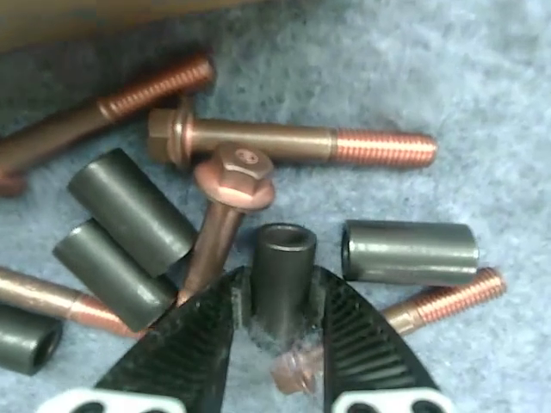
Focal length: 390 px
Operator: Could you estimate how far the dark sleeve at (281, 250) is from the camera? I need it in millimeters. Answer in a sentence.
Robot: It's 102 mm away.
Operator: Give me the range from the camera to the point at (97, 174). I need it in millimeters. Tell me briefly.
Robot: Looks like 104 mm.
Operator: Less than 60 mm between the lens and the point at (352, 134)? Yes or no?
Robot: no
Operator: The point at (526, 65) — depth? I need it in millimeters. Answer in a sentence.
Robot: The depth is 99 mm.
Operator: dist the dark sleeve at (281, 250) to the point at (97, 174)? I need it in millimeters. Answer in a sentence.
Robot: The distance is about 53 mm.
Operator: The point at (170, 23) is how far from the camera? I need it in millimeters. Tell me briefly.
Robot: 99 mm or so.
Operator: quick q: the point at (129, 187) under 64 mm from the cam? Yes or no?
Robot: no
